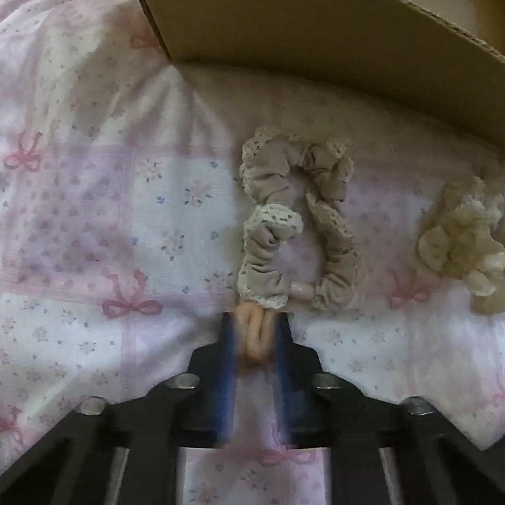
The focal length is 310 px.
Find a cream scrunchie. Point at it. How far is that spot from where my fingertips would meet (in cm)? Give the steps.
Where the fingertips would meet: at (252, 320), depth: about 13.1 cm
Cream scrunchie: at (272, 153), depth: about 11.9 cm
Ahead = object depth - fingertip depth = 11.9 - 13.1 = -1.2 cm
Right of the fingertips: about 0.8 cm
Down from the fingertips: about -6.9 cm
Distance = sqrt(ahead^2 + right^2 + down^2) = sqrt((-1.2)^2 + 0.8^2 + (-6.9)^2) = 7.0 cm
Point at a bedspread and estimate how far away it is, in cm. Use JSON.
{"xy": [55, 246], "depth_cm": 11.1}
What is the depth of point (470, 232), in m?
0.12
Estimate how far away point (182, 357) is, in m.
0.11
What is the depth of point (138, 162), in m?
0.12
